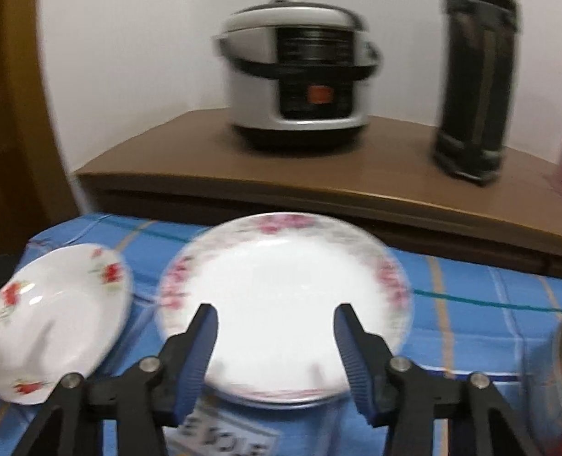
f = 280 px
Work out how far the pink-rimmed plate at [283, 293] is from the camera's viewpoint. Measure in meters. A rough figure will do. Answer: Approximately 0.23 m.
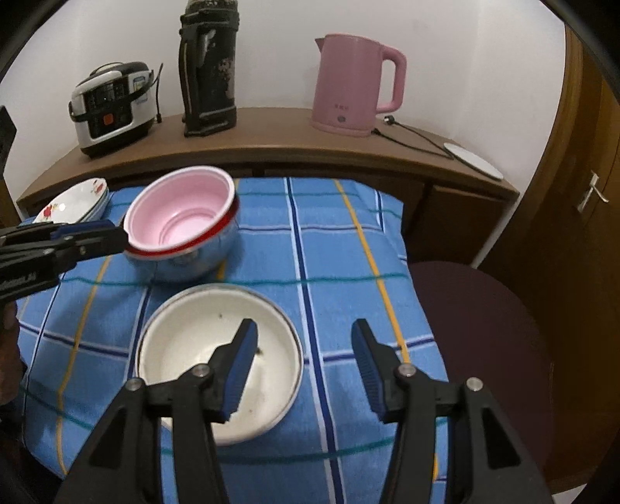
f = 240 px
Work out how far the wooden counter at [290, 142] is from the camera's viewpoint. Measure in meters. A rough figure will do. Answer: Approximately 0.37 m.
